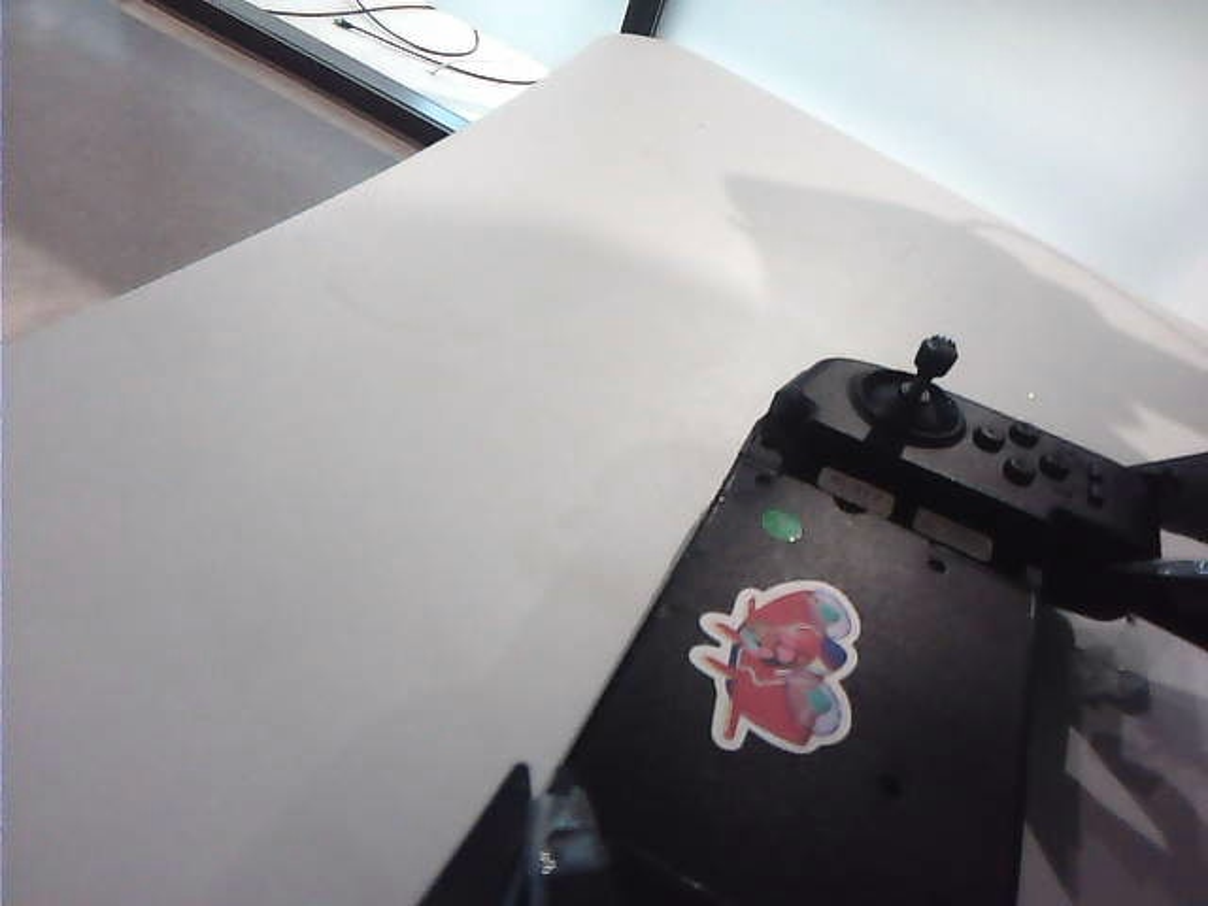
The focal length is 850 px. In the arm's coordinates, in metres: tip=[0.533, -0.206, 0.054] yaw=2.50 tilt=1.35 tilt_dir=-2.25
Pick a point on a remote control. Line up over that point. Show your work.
Remote control: pixel (831, 757)
Where the gripper would land: below the image
Gap right in the image ~ 0.061 m
Gap up in the image ~ 0.040 m
Image right, in the arm's axes = (cos(yaw), sin(yaw)) = (cos(2.50), sin(2.50)) = (-0.801, 0.598)
Image up, in the arm's axes = (-sin(yaw), cos(yaw)) = (-0.598, -0.801)
Move = gap right * image right + gap up * image up = 0.061 * (-0.801, 0.598) + 0.040 * (-0.598, -0.801) = (-0.073, 0.004) m
Goal = tip + move = (0.533, -0.206) + (-0.073, 0.004) = (0.460, -0.202) m
Distance to move = sqrt((-0.073)**2 + 0.004**2) = 0.073 m
Lined up before moving (within 0.02 m)? 0.073 >= 0.02, so no
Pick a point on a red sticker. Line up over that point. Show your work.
Red sticker: pixel (778, 665)
Where the gripper would land: below the image
Gap right in the image ~ 0.054 m
Gap up in the image ~ 0.059 m
Image right, in the arm's axes = (cos(yaw), sin(yaw)) = (cos(2.50), sin(2.50)) = (-0.801, 0.598)
Image up, in the arm's axes = (-sin(yaw), cos(yaw)) = (-0.598, -0.801)
Move = gap right * image right + gap up * image up = 0.054 * (-0.801, 0.598) + 0.059 * (-0.598, -0.801) = (-0.079, -0.015) m
Goal = tip + move = (0.533, -0.206) + (-0.079, -0.015) = (0.454, -0.221) m
Distance to move = sqrt((-0.079)**2 + (-0.015)**2) = 0.080 m
Lined up before moving (within 0.02 m)? 0.080 >= 0.02, so no
